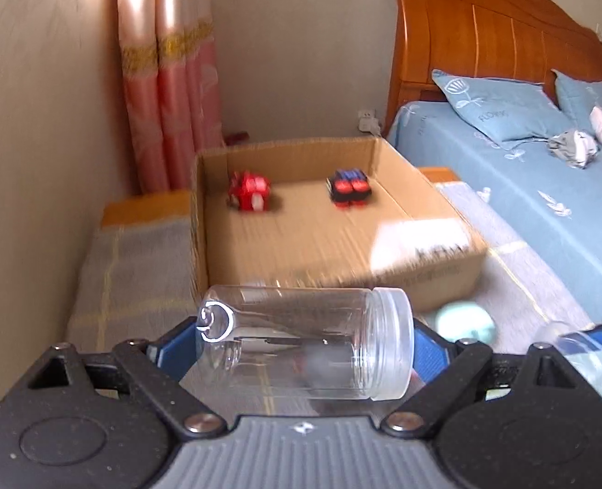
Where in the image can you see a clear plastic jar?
(308,344)

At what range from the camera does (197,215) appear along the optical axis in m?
0.300

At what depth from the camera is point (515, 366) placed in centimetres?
7.8

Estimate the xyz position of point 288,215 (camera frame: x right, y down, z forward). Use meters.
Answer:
(-0.015, -0.034, 0.405)

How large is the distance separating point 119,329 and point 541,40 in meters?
1.967

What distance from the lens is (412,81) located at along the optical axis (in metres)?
1.174

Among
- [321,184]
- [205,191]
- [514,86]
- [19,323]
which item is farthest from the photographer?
[514,86]

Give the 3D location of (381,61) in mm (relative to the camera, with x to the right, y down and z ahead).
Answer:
(340, -768, 1275)

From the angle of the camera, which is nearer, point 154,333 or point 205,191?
point 154,333

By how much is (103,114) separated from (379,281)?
53.4 cm

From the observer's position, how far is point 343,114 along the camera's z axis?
140.3 centimetres

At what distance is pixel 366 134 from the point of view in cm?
148.7

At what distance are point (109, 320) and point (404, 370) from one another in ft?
0.927

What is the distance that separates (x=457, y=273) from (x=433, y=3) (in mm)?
1283

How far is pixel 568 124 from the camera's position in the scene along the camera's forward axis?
1085 millimetres

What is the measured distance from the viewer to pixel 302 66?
122.0 cm

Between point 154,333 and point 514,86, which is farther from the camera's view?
point 514,86

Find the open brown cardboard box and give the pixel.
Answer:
(331, 226)

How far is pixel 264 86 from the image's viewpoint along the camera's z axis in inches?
48.73
